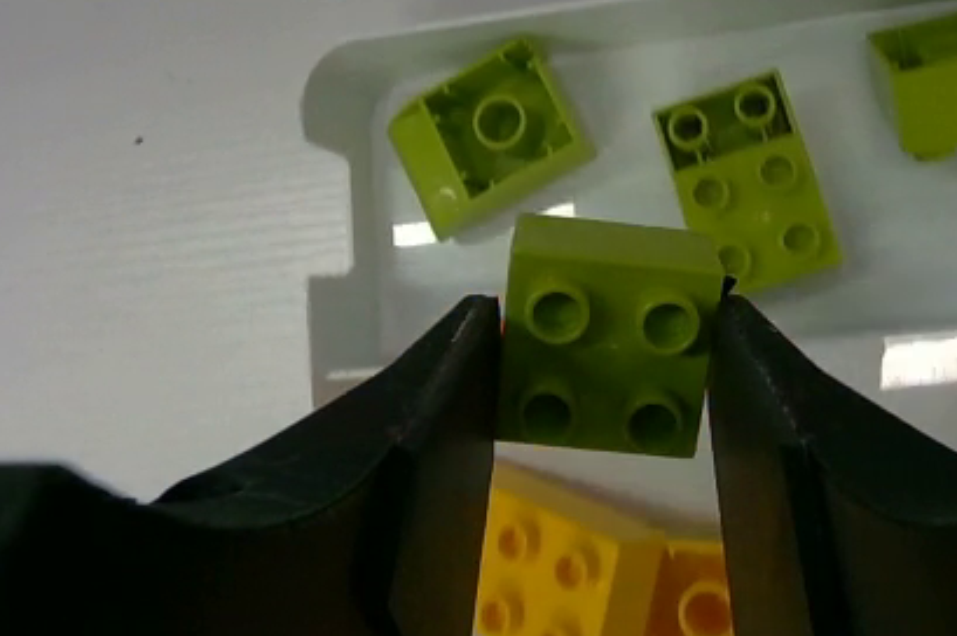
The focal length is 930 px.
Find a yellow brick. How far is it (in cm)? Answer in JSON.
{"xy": [569, 569], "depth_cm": 19.3}
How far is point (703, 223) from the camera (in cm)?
20.9
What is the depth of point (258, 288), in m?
0.257
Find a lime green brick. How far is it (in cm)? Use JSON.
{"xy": [611, 305], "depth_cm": 13.5}
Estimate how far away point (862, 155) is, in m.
0.223
